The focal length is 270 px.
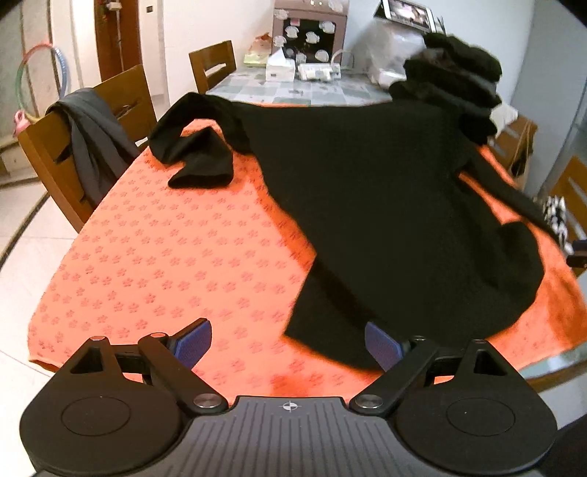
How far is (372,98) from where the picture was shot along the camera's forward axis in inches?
29.22

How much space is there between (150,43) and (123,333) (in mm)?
3788

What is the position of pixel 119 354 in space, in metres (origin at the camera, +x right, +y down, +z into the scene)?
(-0.061, 0.035, 0.080)

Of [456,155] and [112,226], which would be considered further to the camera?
[456,155]

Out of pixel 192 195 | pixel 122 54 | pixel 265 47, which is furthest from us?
pixel 122 54

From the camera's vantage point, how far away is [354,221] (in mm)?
302

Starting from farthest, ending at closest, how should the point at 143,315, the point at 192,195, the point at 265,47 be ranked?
the point at 265,47 → the point at 192,195 → the point at 143,315

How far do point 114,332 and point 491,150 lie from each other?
58.57 inches

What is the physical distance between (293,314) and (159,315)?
120 mm

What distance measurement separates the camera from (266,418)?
0.180 ft

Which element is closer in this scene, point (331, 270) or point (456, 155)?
point (331, 270)

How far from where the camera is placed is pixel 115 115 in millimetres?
543

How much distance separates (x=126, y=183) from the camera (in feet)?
1.15

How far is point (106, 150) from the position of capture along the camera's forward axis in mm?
481

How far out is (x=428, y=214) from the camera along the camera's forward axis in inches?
13.18

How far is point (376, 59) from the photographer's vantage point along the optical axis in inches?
31.42

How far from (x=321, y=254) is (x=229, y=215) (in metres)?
0.12

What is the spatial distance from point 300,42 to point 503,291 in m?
1.03

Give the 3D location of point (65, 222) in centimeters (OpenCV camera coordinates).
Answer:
(-146.0, -22.0, 134.1)

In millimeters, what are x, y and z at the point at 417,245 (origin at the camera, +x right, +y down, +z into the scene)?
(147, -12, 294)

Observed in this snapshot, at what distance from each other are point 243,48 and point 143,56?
2721mm

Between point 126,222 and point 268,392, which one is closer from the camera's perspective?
point 268,392

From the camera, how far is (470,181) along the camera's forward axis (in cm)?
42.1
